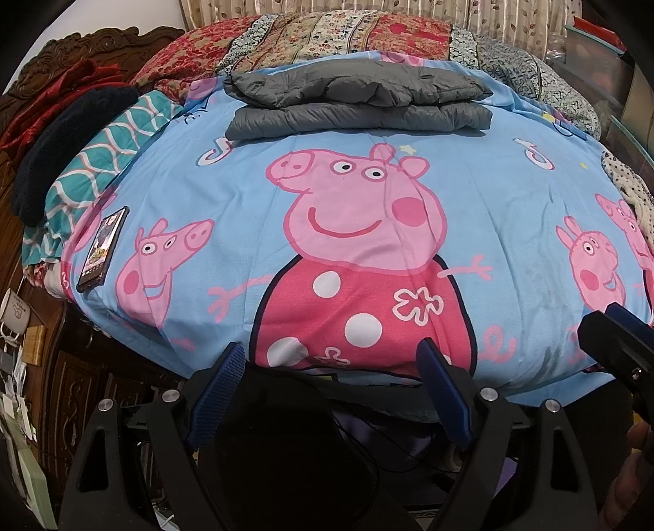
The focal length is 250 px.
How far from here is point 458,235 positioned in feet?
0.758

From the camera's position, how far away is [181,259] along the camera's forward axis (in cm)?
24.4

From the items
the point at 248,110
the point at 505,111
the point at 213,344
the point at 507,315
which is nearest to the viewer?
the point at 507,315

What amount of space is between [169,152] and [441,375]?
0.602m

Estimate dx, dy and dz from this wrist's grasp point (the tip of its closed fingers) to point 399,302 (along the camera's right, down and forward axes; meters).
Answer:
(0.059, -0.015, 0.068)

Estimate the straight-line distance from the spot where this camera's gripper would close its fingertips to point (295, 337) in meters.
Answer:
0.073

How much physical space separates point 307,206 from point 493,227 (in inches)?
8.31

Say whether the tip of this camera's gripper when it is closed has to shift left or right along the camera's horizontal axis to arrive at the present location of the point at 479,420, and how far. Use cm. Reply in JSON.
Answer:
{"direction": "right", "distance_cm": 5.0}

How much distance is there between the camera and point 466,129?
14.12 inches

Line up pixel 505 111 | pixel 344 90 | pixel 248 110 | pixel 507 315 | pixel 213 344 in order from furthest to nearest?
pixel 505 111, pixel 248 110, pixel 344 90, pixel 213 344, pixel 507 315

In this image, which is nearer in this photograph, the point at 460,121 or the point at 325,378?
the point at 325,378

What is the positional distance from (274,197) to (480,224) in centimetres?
23.6

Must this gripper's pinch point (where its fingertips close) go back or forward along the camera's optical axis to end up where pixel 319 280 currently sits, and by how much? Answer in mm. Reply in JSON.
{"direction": "forward", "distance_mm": 79}

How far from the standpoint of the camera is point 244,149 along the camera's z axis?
1.168ft

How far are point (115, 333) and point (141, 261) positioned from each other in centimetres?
16.1

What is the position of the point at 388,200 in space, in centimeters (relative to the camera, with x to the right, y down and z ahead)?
(6.7, -8.5, 26.4)

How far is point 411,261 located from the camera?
218 millimetres

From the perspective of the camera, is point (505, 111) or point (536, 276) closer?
point (536, 276)

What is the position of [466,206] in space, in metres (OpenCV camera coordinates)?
(0.164, -0.084, 0.255)

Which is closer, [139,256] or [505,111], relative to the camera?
[139,256]

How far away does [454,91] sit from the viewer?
301 mm

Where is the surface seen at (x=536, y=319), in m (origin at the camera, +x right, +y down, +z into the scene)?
(0.198, 0.039, 0.174)

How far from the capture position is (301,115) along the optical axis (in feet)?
1.069

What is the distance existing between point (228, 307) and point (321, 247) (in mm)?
101

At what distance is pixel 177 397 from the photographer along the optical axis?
6.6 centimetres

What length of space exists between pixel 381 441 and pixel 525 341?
0.553 meters

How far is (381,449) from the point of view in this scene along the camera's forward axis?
552 millimetres
